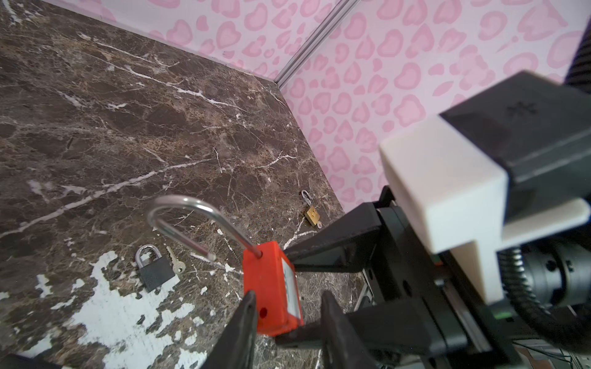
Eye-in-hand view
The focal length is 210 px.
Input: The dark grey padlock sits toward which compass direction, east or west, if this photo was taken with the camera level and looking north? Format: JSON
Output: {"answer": "west"}
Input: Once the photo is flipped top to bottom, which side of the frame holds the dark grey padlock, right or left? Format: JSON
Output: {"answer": "left"}
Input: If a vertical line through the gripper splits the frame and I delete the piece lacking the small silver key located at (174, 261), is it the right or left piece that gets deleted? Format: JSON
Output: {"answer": "right"}
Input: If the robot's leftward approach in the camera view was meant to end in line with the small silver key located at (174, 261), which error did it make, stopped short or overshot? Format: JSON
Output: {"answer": "stopped short"}
